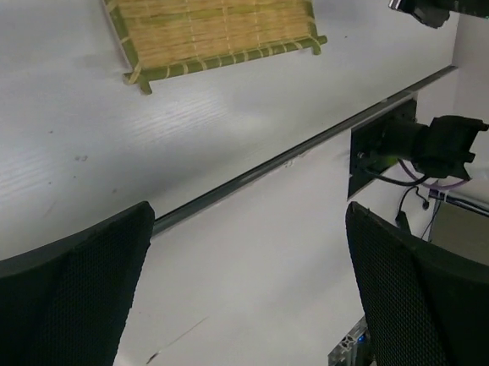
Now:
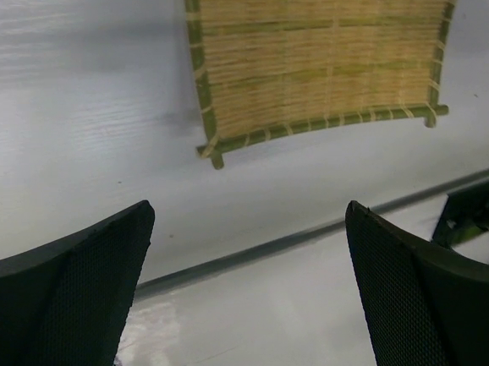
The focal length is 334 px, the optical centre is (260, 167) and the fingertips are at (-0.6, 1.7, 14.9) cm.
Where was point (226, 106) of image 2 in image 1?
[142, 39]
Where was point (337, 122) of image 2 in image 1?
[242, 57]
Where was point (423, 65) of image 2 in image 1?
[298, 4]
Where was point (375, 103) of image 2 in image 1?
[269, 39]
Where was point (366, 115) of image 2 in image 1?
[265, 50]
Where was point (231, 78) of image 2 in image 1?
[141, 14]
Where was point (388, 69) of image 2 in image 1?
[272, 9]
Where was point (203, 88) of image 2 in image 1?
[118, 20]
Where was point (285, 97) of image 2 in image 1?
[193, 34]
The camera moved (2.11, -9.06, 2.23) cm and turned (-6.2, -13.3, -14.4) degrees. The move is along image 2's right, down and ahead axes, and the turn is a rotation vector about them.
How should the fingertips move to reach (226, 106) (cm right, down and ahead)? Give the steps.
In image 1: (142, 39)
Lens distortion: small
Corrected for the turn = (142, 39) rotated by (6.2, 13.3, 14.4) degrees = (259, -14)
Parallax in y = -14 - 106 = -120 px
Pixels from centre = -14 - 167 = -181 px
Depth = (focal length * move down - pixels from centre * move ahead) / parallax = (334 * (-9.06) - (-181) * 2.23) / (-120) = (-3026.04 - (-403.63)) / (-120) = -2622.41 / (-120) = 21.9 cm
Right of the camera = (x - centre x) * depth / focal length = (226 - 260) * 21.9 / 334 = -2.2 cm
Down from the camera = (y - centre y) * depth / focal length = (106 - 167) * 21.9 / 334 = -4.0 cm
From the fingertips = (right, down, depth) - fingertips = (-2.2, -4.0, 21.9) - (-0.6, 1.7, 14.9) = (-1.6, -5.7, 7.0) cm
Is that point where the fingertips would close? no
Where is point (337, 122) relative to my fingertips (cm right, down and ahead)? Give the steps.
In image 1: (242, 57)
Lens distortion: small
Corrected for the turn = (242, 57) rotated by (6.2, 13.3, 14.4) degrees = (355, 21)
Parallax in y = 21 - 122 = -101 px
Pixels from centre = 21 - 167 = -146 px
Depth = (focal length * move down - pixels from centre * move ahead) / parallax = (334 * (-9.06) - (-146) * 2.23) / (-101) = (-3026.04 - (-325.58)) / (-101) = -2700.46 / (-101) = 26.7 cm
Right of the camera = (x - centre x) * depth / focal length = (337 - 260) * 26.7 / 334 = 6.2 cm
Down from the camera = (y - centre y) * depth / focal length = (122 - 167) * 26.7 / 334 = -3.6 cm
From the fingertips = (right, down, depth) - fingertips = (6.2, -3.6, 26.7) - (-0.6, 1.7, 14.9) = (6.8, -5.3, 11.8) cm
Is that point where the fingertips would close? no
